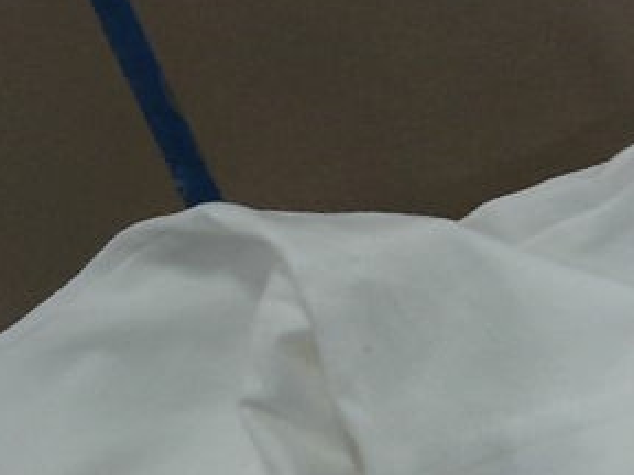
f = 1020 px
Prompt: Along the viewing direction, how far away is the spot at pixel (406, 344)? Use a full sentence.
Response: Relative to the camera, the spot at pixel (406, 344) sits at a depth of 25.0 centimetres.

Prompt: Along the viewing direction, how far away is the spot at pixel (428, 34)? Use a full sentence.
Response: Relative to the camera, the spot at pixel (428, 34) sits at a depth of 25.3 centimetres.

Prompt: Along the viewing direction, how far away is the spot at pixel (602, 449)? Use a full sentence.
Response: Relative to the camera, the spot at pixel (602, 449) sits at a depth of 24.3 centimetres.

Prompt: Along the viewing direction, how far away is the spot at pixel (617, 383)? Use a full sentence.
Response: Relative to the camera, the spot at pixel (617, 383) sits at a depth of 24.3 centimetres.

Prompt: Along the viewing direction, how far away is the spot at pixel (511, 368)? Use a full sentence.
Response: Relative to the camera, the spot at pixel (511, 368) sits at a depth of 24.6 centimetres.

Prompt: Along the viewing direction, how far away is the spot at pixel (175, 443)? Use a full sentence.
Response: Relative to the camera, the spot at pixel (175, 443) sits at a depth of 26.8 centimetres.

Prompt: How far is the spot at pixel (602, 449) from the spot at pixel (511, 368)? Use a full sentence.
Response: The 3D distance between the spot at pixel (602, 449) and the spot at pixel (511, 368) comes to 2.8 centimetres.

